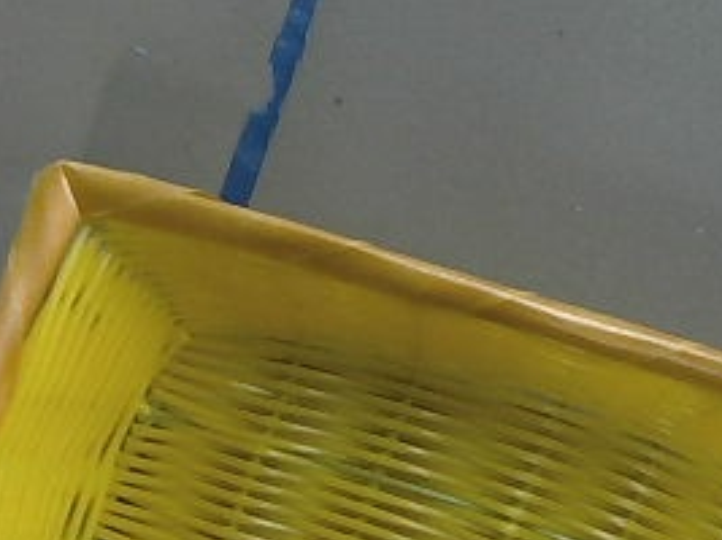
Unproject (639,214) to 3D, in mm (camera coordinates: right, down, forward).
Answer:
(87, -17, 389)

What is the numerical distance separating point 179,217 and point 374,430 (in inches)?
3.82

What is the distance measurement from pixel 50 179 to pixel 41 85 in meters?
0.086

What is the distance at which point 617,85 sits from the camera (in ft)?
1.279

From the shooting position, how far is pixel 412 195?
1.297 ft

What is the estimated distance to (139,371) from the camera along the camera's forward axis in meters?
0.383

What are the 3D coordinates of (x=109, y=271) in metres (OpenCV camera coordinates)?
(-0.070, 0.000, 0.353)

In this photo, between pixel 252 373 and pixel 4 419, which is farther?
pixel 252 373

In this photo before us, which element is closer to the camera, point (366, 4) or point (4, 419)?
point (4, 419)

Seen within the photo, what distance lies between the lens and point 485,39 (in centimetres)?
39.4

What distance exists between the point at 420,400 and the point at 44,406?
10.9 centimetres

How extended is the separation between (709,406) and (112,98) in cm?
20.8

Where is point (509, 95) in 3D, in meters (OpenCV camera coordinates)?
(0.047, -0.055, 0.393)

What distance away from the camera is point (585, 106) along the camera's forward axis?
1.282 feet

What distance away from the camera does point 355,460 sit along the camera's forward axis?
1.263ft

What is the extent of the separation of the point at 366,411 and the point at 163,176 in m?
0.099

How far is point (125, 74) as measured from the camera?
1.328 feet

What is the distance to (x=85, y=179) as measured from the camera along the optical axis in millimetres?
332

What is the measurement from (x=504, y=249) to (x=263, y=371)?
8.3 centimetres

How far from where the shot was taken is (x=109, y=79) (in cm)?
40.5
